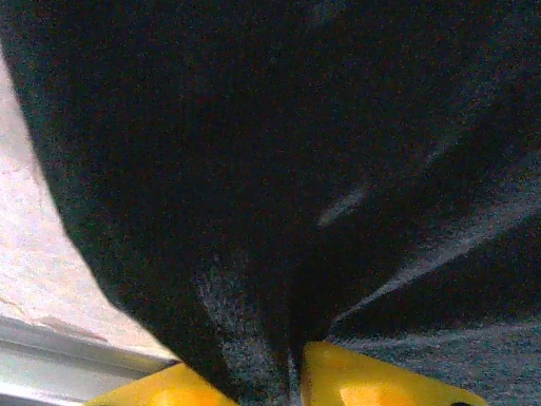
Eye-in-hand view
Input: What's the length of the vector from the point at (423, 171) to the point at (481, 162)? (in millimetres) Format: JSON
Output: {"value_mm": 9}
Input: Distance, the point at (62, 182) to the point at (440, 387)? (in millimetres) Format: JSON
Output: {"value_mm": 68}
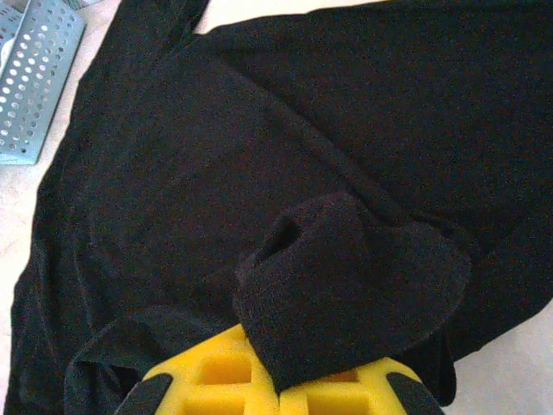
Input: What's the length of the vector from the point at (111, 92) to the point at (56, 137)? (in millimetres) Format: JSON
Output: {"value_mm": 140}
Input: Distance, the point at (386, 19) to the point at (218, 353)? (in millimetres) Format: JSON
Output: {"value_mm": 297}
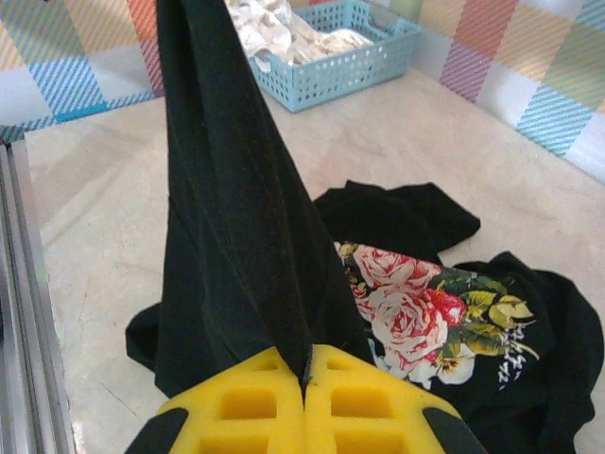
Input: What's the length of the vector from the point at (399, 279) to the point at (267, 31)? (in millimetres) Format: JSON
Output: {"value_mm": 495}
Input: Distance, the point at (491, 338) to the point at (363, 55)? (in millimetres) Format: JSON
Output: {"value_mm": 490}
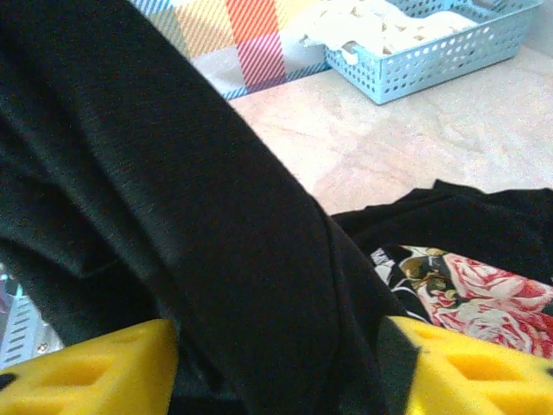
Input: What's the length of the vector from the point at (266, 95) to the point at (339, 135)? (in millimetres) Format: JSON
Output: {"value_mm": 191}
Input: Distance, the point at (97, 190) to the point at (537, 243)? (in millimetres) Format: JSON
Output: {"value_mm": 367}
